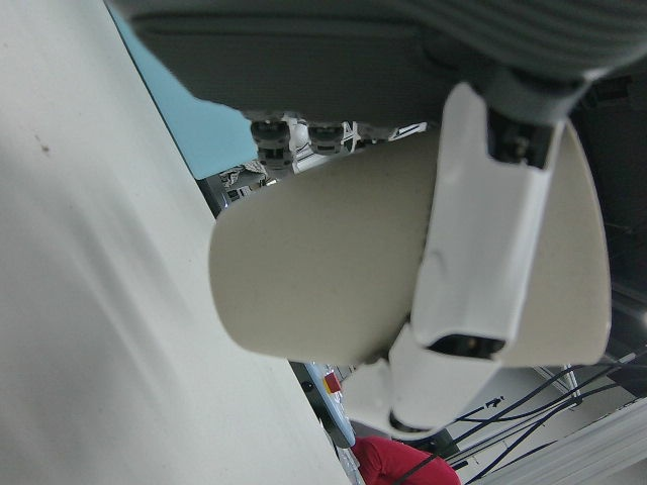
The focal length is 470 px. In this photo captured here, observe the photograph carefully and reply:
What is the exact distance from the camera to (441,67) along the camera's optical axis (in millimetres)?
74

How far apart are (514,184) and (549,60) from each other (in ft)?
0.06

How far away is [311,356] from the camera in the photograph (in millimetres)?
120

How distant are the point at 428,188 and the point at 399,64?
0.110ft

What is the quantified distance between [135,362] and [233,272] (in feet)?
0.38

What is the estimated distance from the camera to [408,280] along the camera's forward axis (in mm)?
102

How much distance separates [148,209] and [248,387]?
152 millimetres

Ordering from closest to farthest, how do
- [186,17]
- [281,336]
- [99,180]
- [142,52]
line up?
[186,17] < [281,336] < [99,180] < [142,52]

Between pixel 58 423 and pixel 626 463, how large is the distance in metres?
0.72

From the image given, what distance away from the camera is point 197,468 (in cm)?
21.9

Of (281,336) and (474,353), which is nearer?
(474,353)

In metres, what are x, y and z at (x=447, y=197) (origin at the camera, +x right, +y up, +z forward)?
(0.021, 0.007, 0.079)

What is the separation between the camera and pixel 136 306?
0.23 metres

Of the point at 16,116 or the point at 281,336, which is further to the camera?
the point at 16,116

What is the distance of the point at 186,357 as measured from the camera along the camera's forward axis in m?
0.27

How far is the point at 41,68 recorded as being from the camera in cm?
25.2

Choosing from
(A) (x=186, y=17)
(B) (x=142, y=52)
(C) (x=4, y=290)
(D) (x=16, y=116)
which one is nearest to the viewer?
(A) (x=186, y=17)

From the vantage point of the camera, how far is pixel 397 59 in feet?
0.24

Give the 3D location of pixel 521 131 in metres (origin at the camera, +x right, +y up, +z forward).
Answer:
(0.029, 0.016, 0.070)

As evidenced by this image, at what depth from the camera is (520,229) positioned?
0.07 metres

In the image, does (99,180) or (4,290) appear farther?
(99,180)

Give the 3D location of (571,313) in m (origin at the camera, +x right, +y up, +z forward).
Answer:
(0.053, -0.016, 0.100)

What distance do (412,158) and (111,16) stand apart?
494mm
